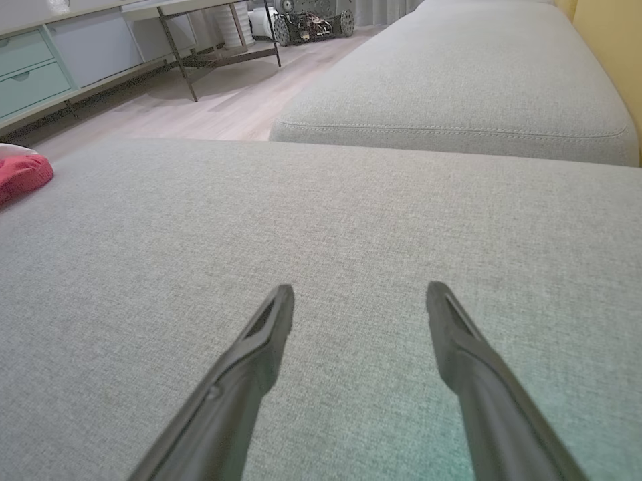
From the camera's point of view, which is nearer: the spot at x=372, y=31 or the spot at x=396, y=461?

the spot at x=396, y=461

What distance is the spot at x=493, y=436 from the camera at in metres?

about 0.06 m

If I'm looking through this camera, how far away is the spot at x=239, y=65 in metres?

about 2.63 m

Find which of the spot at x=167, y=373 and the spot at x=377, y=431 lies farther from the camera.

the spot at x=167, y=373

